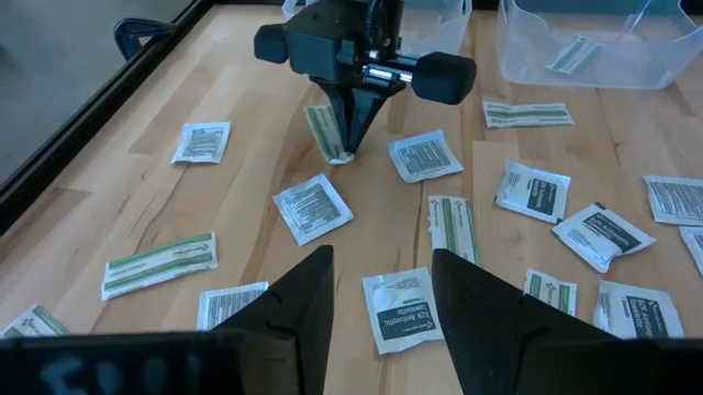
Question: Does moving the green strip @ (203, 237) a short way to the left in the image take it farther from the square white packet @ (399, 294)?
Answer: yes

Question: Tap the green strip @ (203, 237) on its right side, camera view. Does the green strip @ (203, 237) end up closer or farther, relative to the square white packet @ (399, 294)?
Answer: farther

